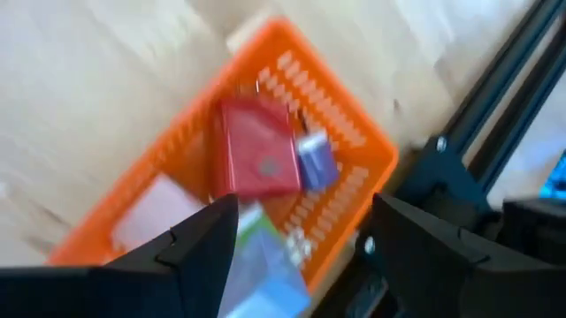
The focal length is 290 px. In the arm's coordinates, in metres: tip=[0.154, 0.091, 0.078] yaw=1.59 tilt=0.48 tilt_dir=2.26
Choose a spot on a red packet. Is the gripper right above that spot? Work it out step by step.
Red packet: at (257, 150)
Spot straight below the gripper: (268, 187)
Offset right in the image ≈ -0.005 m
Offset up in the image ≈ 0.020 m
Image right, in the arm's axes = (cos(yaw), sin(yaw)) = (cos(1.59), sin(1.59)) = (-0.019, 1.000)
Image up, in the arm's axes = (-sin(yaw), cos(yaw)) = (-1.000, -0.019)
Move = offset right * image right + offset up * image up = -0.005 * (-0.019, 1.000) + 0.020 * (-1.000, -0.019) = (-0.020, -0.005) m
Goal = tip + move = (0.154, 0.091) + (-0.020, -0.005) = (0.134, 0.086) m
Distance to move = sqrt((-0.020)^2 + (-0.005)^2) = 0.021 m
Lined up (within 0.02 m)? 0.021 >= 0.02, so no
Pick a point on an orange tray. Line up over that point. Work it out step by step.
Orange tray: at (349, 132)
Spot straight below the gripper: (268, 187)
Offset right in the image ≈ 0.060 m
Offset up in the image ≈ 0.030 m
Image right, in the arm's axes = (cos(yaw), sin(yaw)) = (cos(1.59), sin(1.59)) = (-0.019, 1.000)
Image up, in the arm's axes = (-sin(yaw), cos(yaw)) = (-1.000, -0.019)
Move = offset right * image right + offset up * image up = 0.060 * (-0.019, 1.000) + 0.030 * (-1.000, -0.019) = (-0.031, 0.059) m
Goal = tip + move = (0.154, 0.091) + (-0.031, 0.059) = (0.123, 0.150) m
Distance to move = sqrt((-0.031)^2 + 0.059^2) = 0.067 m
Lined up before moving (within 0.02 m)? 0.067 >= 0.02, so no
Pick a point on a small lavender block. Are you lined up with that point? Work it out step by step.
Small lavender block: at (316, 161)
Spot straight below the gripper: (268, 187)
Offset right in the image ≈ 0.037 m
Offset up in the image ≈ 0.012 m
Image right, in the arm's axes = (cos(yaw), sin(yaw)) = (cos(1.59), sin(1.59)) = (-0.019, 1.000)
Image up, in the arm's axes = (-sin(yaw), cos(yaw)) = (-1.000, -0.019)
Move = offset right * image right + offset up * image up = 0.037 * (-0.019, 1.000) + 0.012 * (-1.000, -0.019) = (-0.013, 0.037) m
Goal = tip + move = (0.154, 0.091) + (-0.013, 0.037) = (0.141, 0.128) m
Distance to move = sqrt((-0.013)^2 + 0.037^2) = 0.039 m
Lined up (within 0.02 m)? 0.039 >= 0.02, so no
